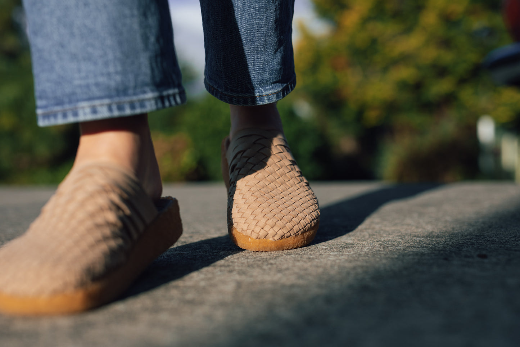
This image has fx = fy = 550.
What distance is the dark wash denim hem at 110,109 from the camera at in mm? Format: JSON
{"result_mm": 530}
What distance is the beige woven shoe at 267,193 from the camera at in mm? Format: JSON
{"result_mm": 680}
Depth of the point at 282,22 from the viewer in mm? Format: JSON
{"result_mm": 689}
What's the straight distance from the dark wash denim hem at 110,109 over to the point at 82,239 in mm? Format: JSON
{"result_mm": 125}
